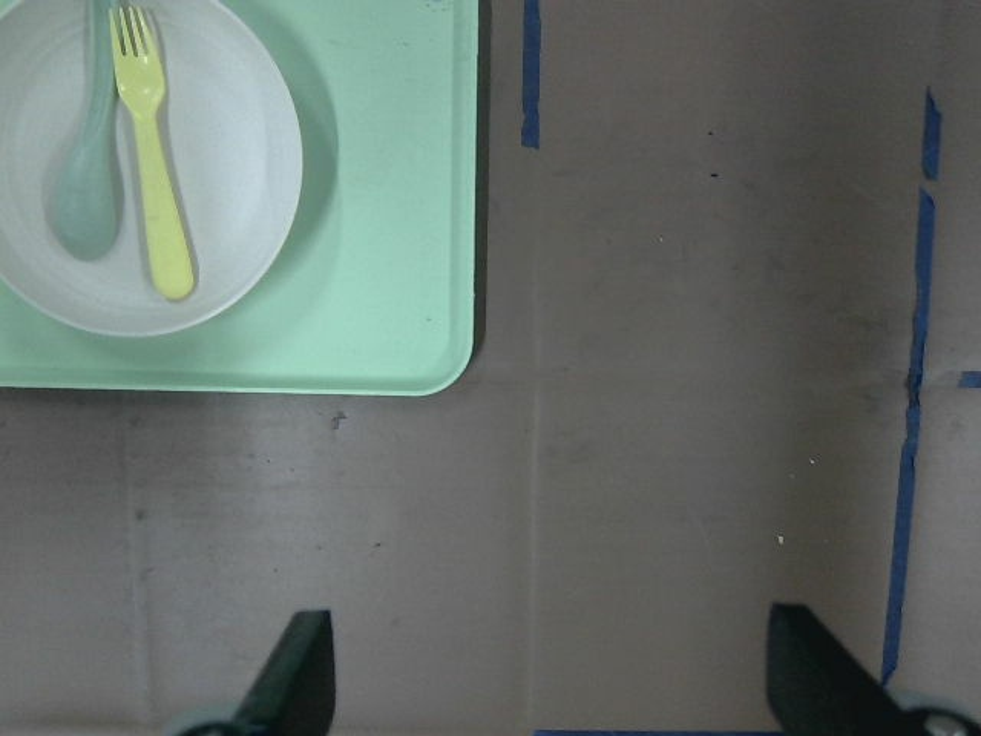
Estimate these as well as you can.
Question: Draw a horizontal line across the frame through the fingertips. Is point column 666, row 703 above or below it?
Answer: Point column 666, row 703 appears below the fingertips in the frame.

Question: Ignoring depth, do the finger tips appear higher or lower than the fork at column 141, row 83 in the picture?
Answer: The finger tips are lower in the picture.

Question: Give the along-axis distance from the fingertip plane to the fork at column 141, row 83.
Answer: Close to 26.1 cm.

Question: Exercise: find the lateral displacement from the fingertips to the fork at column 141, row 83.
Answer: 21.1 cm left to line up with the fork at column 141, row 83.

